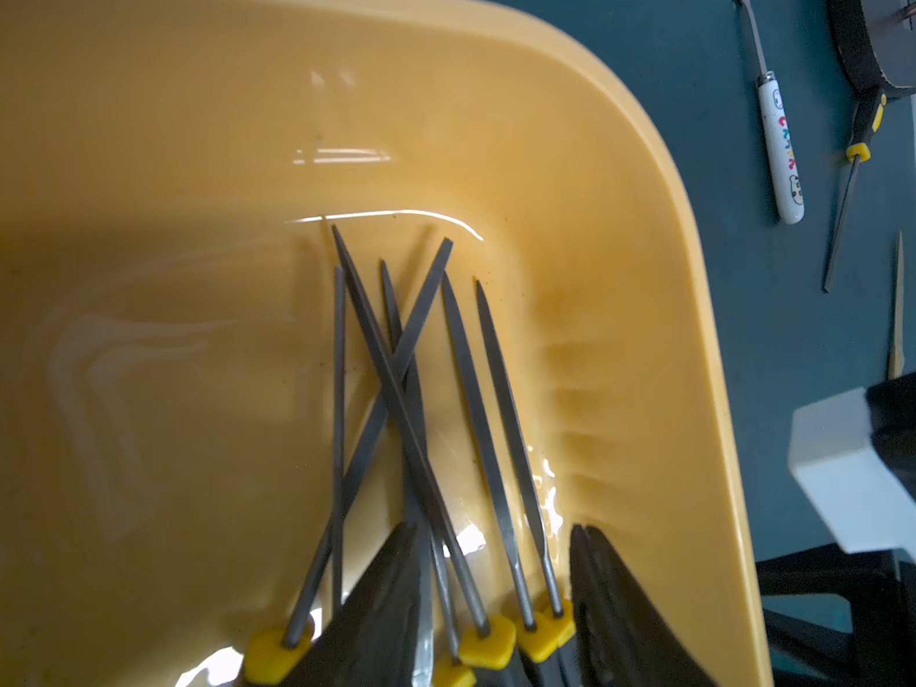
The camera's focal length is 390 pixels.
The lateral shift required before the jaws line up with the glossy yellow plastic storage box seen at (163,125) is 6.3 cm left.
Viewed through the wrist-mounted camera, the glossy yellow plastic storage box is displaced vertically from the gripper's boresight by 8.7 cm up.
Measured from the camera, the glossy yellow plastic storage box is 7.2 cm away.
